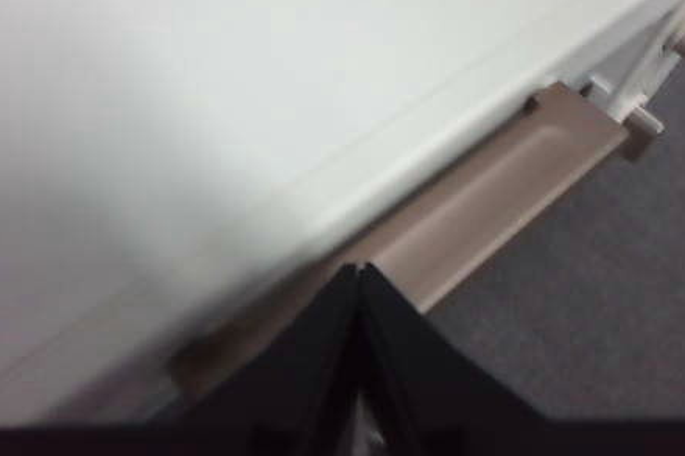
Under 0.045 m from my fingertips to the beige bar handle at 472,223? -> no
